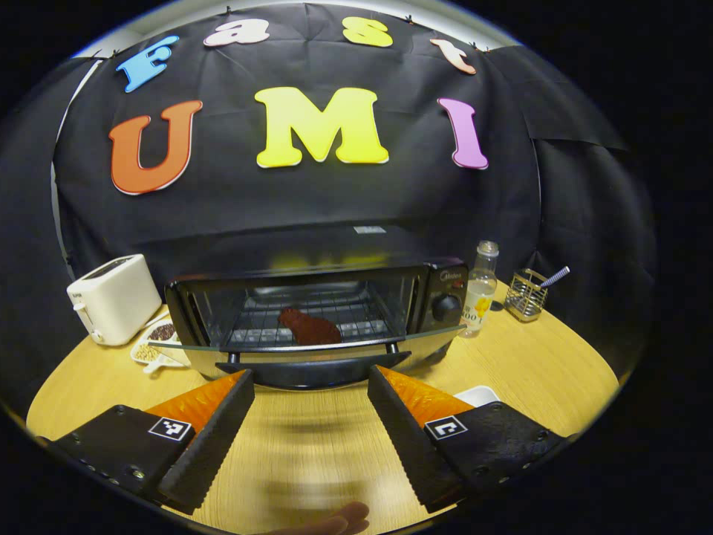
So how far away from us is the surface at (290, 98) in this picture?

About 44 centimetres.

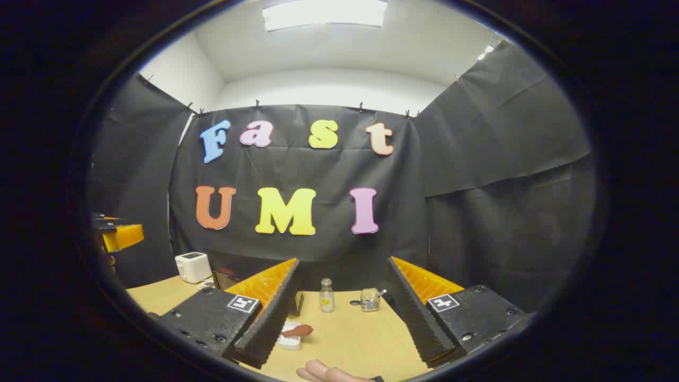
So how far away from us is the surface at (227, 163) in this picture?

About 90 centimetres.

